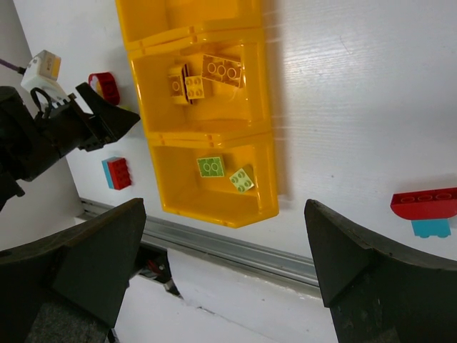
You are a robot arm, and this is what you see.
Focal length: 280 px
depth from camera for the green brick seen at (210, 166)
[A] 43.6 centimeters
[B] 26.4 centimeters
A
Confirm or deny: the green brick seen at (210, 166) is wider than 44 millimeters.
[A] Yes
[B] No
B
